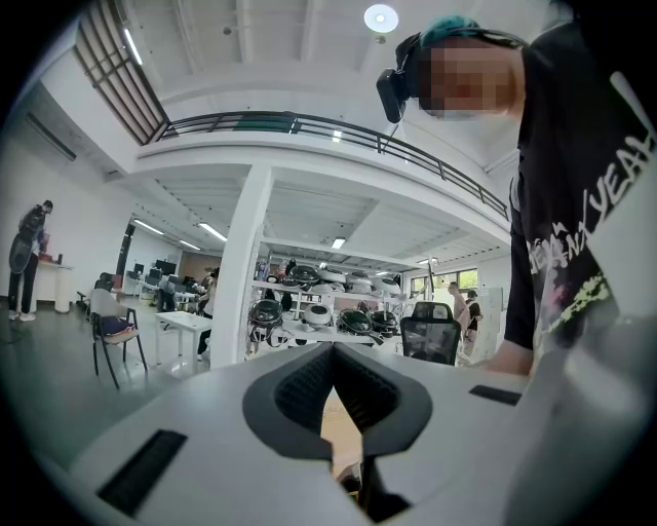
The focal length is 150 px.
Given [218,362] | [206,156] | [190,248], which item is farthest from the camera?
[190,248]

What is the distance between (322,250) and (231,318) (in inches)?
41.97

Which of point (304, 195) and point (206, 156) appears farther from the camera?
point (304, 195)

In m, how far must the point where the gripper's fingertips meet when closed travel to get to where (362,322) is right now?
1.632

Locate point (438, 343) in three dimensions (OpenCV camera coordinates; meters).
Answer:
(0.905, 0.659, 1.069)

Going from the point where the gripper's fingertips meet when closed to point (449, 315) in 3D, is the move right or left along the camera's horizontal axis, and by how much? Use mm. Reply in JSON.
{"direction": "right", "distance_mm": 975}

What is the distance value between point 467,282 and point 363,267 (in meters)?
4.359

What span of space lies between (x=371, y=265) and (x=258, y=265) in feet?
5.141

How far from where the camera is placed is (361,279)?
1.661 m

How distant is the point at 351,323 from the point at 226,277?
51.28 inches

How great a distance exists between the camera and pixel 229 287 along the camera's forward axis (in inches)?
46.71

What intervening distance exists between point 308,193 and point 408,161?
67.93 inches

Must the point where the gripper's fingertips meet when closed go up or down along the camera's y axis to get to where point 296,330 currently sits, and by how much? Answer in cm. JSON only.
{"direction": "down", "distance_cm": 57.0}

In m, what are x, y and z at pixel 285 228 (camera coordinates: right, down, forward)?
(-1.055, -0.861, 3.522)

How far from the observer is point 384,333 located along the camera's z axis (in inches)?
59.94

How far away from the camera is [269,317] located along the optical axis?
4.375 ft

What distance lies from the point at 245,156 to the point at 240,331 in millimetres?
1814

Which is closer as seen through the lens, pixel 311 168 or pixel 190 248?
pixel 311 168

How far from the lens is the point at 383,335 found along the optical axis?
151.0cm

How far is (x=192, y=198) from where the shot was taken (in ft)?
7.617

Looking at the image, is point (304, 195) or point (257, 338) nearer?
point (257, 338)

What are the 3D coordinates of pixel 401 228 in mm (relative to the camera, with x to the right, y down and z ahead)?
(1440, -744, 2950)

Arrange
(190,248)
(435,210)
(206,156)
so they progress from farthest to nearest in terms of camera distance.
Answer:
(190,248) > (435,210) > (206,156)

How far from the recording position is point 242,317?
1.257m

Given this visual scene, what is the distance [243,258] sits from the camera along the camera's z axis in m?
1.252

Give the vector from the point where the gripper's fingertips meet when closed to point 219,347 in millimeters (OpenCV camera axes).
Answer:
(-969, 659, 968)

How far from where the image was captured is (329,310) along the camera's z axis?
171.3cm
